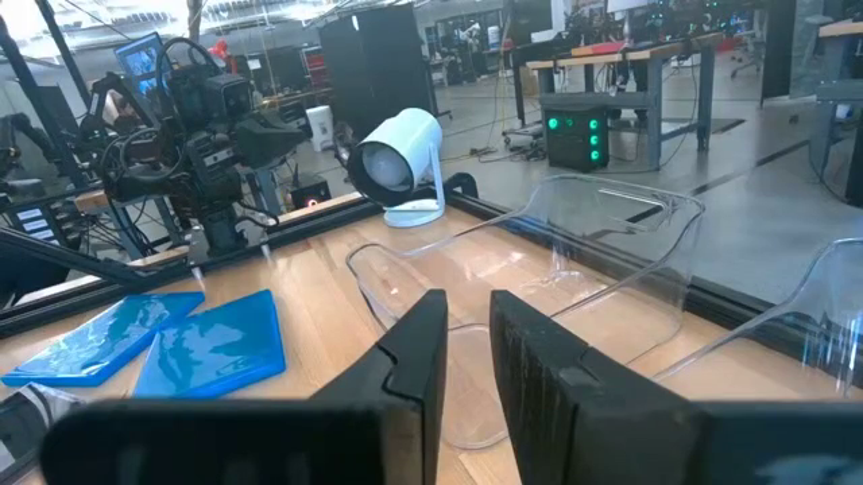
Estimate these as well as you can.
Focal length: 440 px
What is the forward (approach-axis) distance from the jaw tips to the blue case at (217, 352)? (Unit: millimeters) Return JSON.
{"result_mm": 282}

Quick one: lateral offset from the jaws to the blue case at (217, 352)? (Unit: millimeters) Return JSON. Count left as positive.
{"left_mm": 231}

